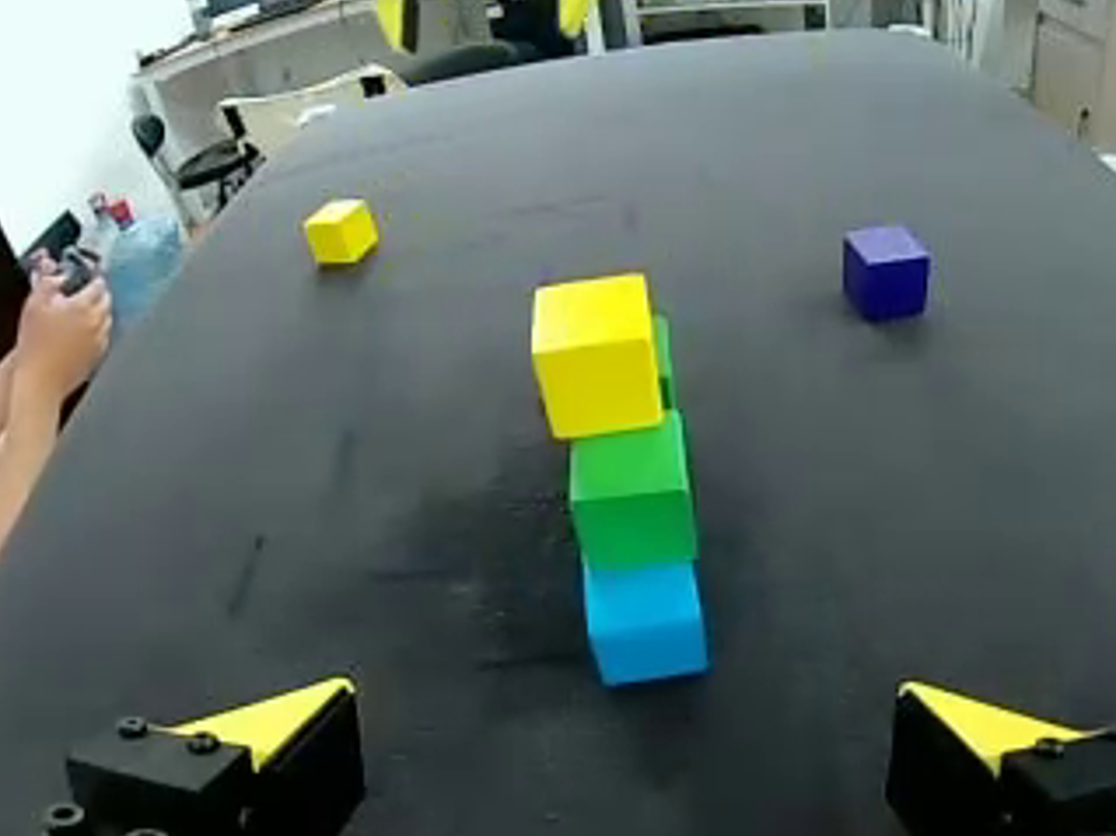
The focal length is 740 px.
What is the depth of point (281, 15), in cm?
214.1
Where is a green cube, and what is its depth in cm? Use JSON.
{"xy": [631, 498], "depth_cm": 18.3}
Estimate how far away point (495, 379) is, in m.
0.321
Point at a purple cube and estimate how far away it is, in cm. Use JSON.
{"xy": [886, 267], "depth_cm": 29.7}
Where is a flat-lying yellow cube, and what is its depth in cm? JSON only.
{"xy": [344, 232], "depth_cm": 41.5}
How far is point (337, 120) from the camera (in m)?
0.690
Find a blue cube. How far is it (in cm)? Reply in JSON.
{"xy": [645, 617], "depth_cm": 19.0}
